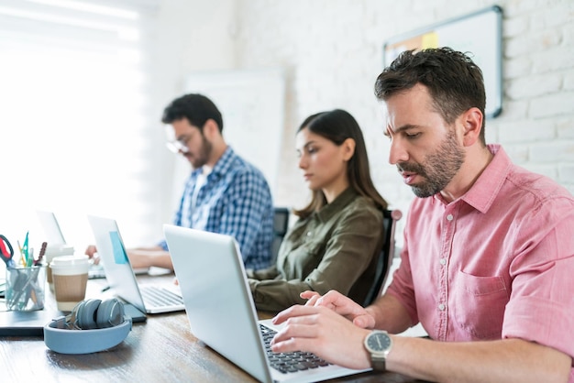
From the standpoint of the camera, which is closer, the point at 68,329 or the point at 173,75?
the point at 68,329

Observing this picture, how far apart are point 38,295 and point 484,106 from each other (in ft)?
3.91

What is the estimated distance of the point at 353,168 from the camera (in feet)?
6.20

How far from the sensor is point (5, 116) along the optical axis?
3121 mm

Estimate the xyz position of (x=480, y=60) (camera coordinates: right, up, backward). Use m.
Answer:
(0.74, 0.50, -2.11)

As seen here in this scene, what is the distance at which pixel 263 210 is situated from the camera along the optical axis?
2377 mm

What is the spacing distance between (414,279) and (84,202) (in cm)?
251

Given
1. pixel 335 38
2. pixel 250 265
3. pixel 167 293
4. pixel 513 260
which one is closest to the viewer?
pixel 513 260

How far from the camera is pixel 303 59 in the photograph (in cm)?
327

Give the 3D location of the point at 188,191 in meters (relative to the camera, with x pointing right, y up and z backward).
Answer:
(-0.49, 0.00, -2.78)

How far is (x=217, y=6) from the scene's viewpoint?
3852mm

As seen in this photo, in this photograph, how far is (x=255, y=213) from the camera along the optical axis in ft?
7.66

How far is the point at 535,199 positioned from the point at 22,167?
9.48 feet

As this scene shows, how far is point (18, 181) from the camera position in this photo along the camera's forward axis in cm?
316

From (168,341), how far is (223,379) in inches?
10.6

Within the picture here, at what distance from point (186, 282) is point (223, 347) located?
0.15m

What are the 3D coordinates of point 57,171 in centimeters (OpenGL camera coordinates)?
(-136, 12, -328)

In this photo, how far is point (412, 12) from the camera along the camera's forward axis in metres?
2.47

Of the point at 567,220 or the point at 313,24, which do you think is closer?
the point at 567,220

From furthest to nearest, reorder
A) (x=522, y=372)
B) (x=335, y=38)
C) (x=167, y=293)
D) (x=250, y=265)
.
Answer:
(x=335, y=38)
(x=250, y=265)
(x=167, y=293)
(x=522, y=372)

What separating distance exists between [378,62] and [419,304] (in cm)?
157

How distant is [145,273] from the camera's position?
2006 millimetres

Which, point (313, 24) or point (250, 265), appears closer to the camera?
point (250, 265)
